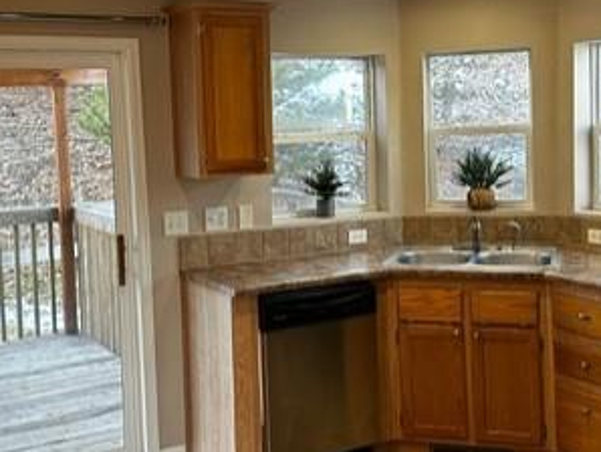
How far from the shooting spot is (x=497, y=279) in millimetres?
3963

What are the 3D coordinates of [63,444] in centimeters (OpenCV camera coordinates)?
(-116, 106, 422)

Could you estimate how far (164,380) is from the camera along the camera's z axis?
428 cm

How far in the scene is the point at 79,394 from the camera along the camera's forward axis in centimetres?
427

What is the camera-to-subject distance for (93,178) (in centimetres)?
414

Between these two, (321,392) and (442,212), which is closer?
(321,392)

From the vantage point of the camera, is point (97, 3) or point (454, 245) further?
point (454, 245)

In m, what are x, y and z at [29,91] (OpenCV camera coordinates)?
(-1.27, -0.63, 3.94)

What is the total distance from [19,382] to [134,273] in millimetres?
749

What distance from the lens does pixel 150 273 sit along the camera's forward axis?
4173 mm

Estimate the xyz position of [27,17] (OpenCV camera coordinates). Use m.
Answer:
(-1.23, -0.94, 3.76)

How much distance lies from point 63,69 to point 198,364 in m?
1.55

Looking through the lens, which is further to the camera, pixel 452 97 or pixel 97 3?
pixel 452 97

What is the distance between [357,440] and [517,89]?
207 centimetres

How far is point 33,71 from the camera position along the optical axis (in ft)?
12.8

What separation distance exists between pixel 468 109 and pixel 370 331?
147 cm

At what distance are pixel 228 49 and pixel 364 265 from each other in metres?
1.24

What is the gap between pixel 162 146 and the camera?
4.13 metres

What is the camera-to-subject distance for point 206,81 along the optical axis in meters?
3.93

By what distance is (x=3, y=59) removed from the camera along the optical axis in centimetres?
382

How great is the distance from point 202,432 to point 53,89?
1.79 m
